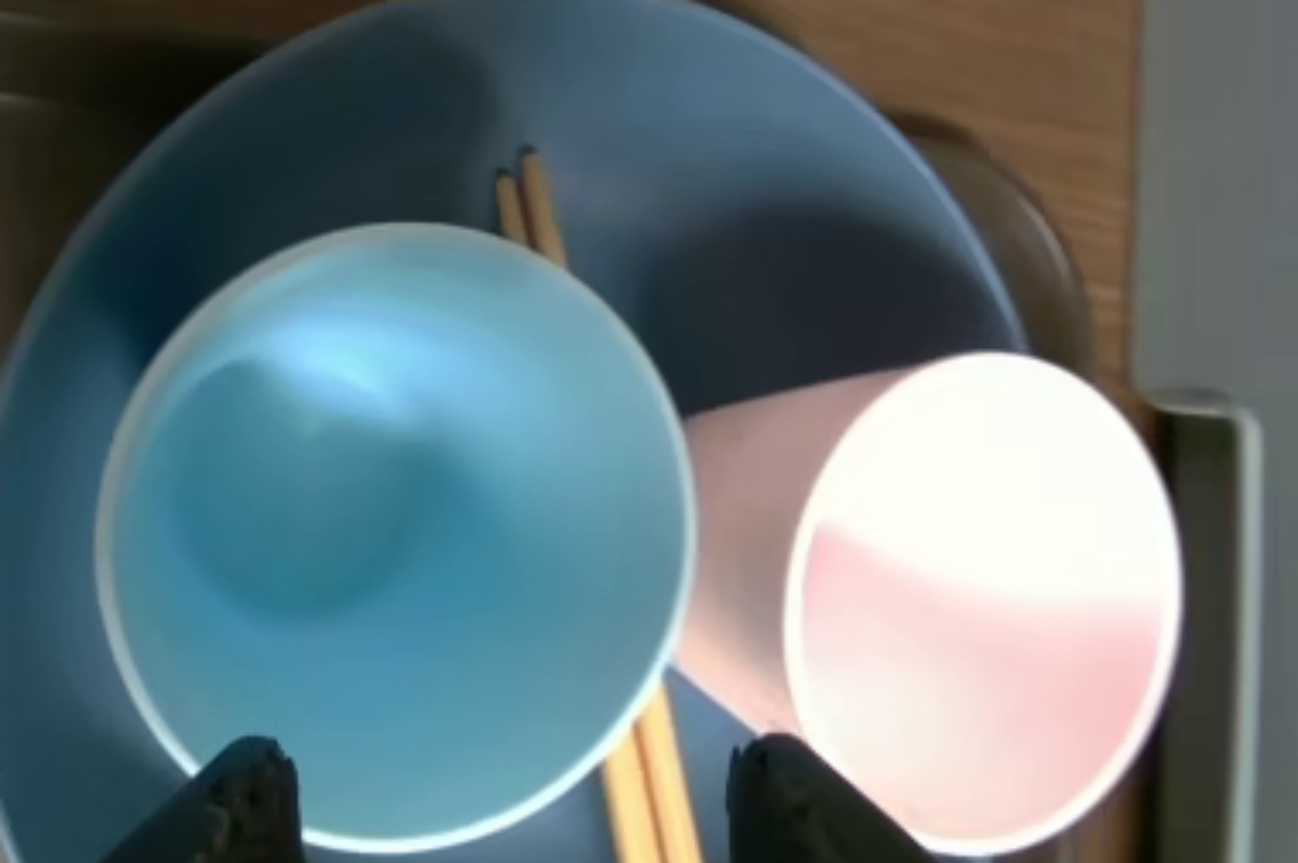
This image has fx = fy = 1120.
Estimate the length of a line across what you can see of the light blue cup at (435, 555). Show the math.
Physical size ≈ 7.5 cm
Opposite edges: (142, 384), (654, 683)
Apparent size = √((654 - 142)² + (683 - 384)²) = 593 px
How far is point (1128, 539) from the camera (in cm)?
18.4
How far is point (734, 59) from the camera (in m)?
0.204
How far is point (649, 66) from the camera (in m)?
0.206
